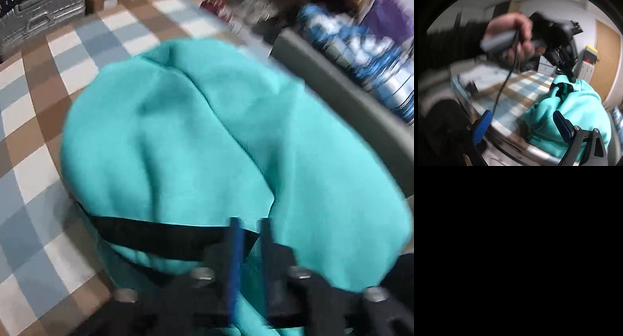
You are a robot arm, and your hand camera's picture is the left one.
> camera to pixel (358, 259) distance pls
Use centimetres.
11.5 cm
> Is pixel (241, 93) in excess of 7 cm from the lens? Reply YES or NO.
YES
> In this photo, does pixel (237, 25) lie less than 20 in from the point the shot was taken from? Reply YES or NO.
NO
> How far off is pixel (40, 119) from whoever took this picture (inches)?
11.1 in
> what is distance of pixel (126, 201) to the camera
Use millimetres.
144 mm
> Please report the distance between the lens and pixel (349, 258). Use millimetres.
117 mm
